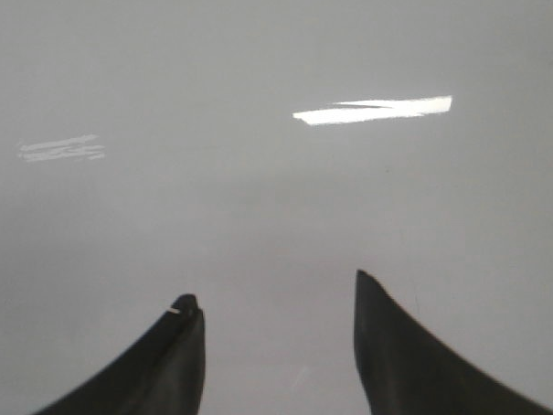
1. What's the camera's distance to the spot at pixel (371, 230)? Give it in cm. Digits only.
38
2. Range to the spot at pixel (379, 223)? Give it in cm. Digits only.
38
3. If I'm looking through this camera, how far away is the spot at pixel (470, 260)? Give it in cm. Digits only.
37
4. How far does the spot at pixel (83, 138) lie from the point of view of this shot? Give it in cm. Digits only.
40
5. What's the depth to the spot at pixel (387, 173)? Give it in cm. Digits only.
37
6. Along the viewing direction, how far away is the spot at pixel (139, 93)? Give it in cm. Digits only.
39
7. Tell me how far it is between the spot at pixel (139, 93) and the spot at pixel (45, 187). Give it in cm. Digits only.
12
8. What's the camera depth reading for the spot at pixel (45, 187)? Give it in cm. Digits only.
41
